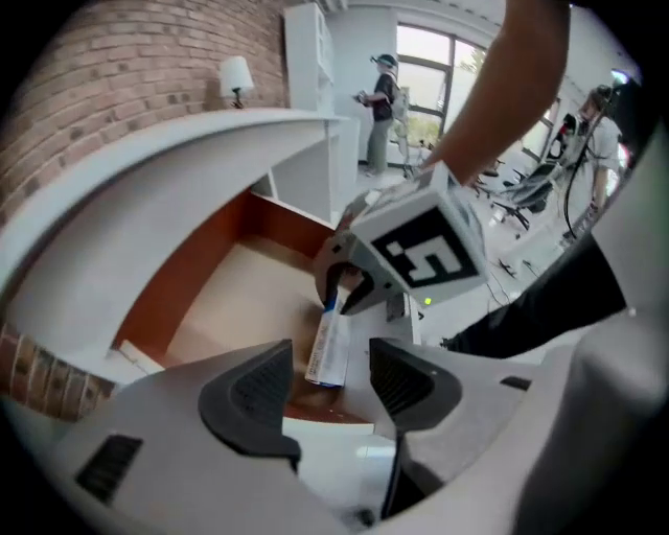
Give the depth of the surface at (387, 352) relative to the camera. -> It's 2.9 in away.
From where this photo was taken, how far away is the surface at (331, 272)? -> Maybe 7.9 in.
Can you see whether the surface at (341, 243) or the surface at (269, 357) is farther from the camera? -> The surface at (341, 243) sits farther back.
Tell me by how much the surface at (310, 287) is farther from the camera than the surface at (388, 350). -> About 9.4 in further away.
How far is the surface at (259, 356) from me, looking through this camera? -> The surface at (259, 356) sits about 2.5 in away.
